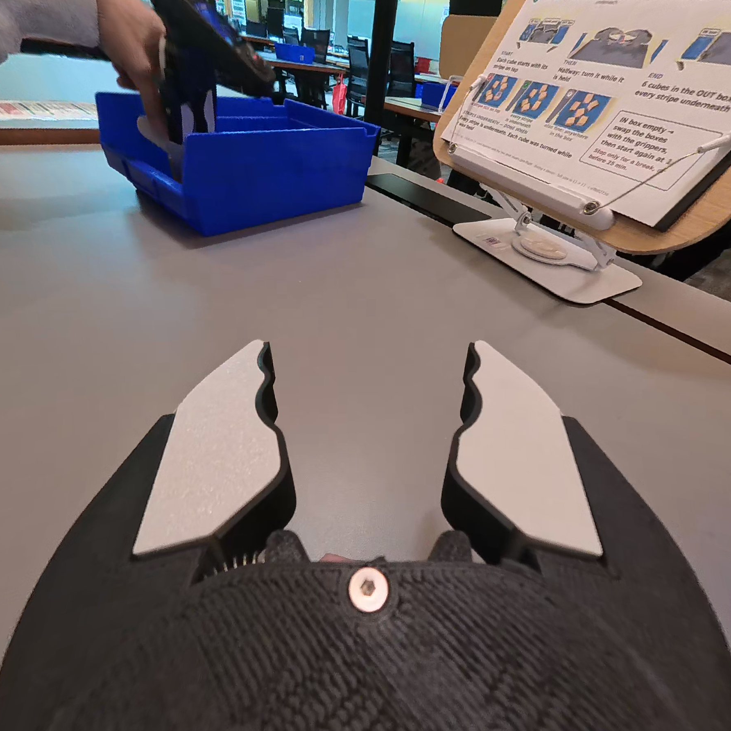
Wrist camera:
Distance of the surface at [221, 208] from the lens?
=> 14.3 inches
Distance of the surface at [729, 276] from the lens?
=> 92.2 inches
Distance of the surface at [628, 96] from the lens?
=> 11.1 inches
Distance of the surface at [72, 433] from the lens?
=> 7.4 inches
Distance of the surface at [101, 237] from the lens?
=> 13.7 inches
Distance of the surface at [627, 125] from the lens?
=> 11.0 inches
